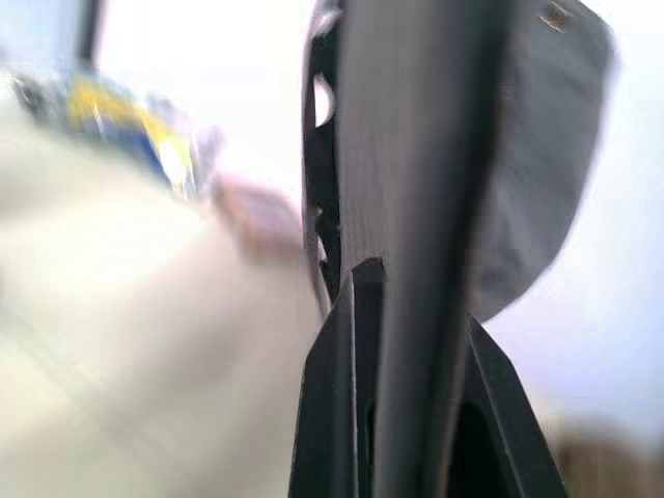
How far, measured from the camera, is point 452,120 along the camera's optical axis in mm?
93

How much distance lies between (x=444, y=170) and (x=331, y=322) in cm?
4.5

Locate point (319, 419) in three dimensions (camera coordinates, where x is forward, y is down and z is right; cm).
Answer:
(6.1, 2.6, -0.1)

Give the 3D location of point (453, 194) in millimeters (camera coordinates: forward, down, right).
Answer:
(92, -12, 29)

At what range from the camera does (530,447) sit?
2.28 inches

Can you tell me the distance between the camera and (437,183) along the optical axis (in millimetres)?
94

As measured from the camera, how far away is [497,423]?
0.060 metres

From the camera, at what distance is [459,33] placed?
9.0cm

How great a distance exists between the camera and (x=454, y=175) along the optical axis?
93 mm

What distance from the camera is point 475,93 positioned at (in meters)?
0.090

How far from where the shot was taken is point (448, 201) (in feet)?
0.303

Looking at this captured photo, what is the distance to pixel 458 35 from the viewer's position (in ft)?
0.296

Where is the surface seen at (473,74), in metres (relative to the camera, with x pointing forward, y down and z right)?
(0.090, -0.039, 0.032)
